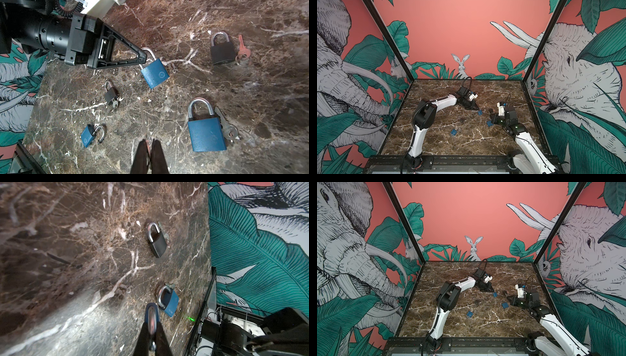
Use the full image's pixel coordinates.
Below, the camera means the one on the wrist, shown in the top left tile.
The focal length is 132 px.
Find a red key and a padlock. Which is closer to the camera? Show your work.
Red key: pixel (243, 52), depth ≈ 19.3 cm
Padlock: pixel (154, 73), depth ≈ 21.4 cm
Comparison: 19.3 < 21.4
Closer: red key
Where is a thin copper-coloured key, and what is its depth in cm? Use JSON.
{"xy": [142, 119], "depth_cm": 26.6}
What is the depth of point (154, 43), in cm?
29.9
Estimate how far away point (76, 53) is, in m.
0.17
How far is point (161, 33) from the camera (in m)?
0.29
